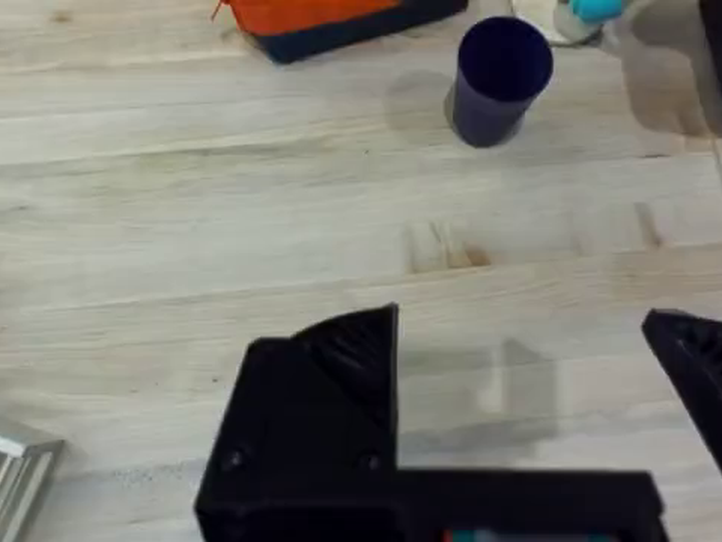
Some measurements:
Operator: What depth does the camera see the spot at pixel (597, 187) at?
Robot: 507 mm
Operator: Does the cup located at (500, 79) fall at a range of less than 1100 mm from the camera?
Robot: Yes
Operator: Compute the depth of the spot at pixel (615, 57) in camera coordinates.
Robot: 534 mm
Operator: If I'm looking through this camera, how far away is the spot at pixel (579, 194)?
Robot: 506 mm
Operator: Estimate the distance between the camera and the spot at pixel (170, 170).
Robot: 520 mm
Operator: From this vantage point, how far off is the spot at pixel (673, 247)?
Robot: 493 mm
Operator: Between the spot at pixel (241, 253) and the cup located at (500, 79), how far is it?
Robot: 283 mm
